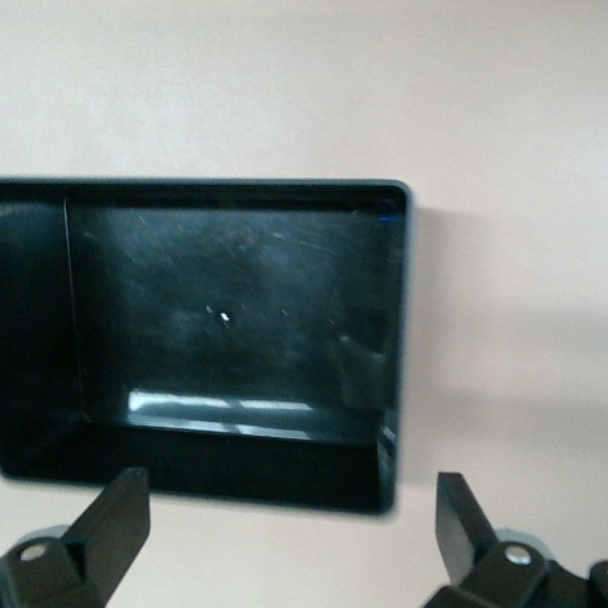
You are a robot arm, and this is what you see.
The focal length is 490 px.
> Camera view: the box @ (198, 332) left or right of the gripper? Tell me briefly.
For alignment with the box @ (198, 332), the direction of travel is left.
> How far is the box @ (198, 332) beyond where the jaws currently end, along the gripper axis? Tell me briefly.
The remaining forward travel before the fingers are even with the box @ (198, 332) is 0.273 meters.
